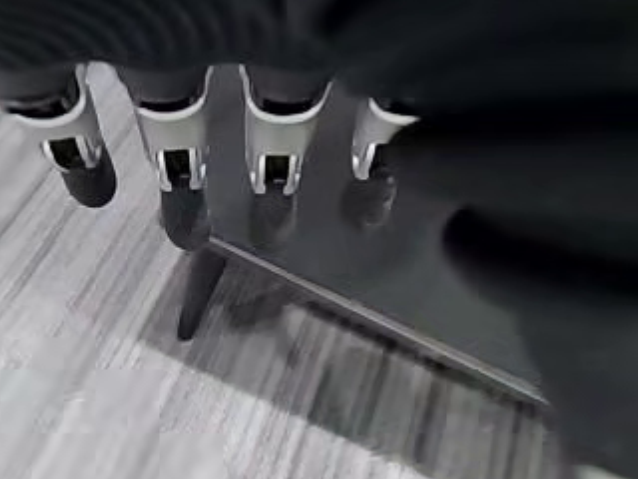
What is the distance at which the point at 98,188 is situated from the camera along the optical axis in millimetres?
156

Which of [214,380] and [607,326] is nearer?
[607,326]

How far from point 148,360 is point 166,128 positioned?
58.7cm

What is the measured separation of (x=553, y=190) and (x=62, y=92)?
3.39 inches

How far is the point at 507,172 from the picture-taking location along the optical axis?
7.7cm

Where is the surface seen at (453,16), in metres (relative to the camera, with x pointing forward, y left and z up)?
(0.062, -0.012, 0.020)

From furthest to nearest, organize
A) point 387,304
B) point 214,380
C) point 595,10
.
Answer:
point 214,380 → point 387,304 → point 595,10

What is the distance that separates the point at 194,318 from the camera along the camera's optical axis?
2.264 feet

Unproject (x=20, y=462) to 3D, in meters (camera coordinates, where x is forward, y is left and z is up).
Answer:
(0.568, 0.301, -0.224)

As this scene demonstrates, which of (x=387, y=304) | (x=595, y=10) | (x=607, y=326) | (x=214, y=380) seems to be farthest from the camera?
(x=214, y=380)

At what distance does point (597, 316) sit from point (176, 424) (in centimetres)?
63.0

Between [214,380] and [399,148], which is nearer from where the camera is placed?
[399,148]

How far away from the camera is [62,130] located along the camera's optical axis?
13.1 centimetres

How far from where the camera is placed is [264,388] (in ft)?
2.332

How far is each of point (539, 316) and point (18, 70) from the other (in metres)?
0.083

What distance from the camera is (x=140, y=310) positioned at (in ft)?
2.323

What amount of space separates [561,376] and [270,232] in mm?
94

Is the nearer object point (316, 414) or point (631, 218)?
point (631, 218)

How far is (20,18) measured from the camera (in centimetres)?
7.9

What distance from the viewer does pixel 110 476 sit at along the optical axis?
0.592 m

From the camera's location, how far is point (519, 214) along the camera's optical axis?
0.081 metres

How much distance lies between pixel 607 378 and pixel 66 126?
0.110m

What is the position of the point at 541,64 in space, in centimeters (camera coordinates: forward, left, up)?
(6.3, -2.0, 1.6)
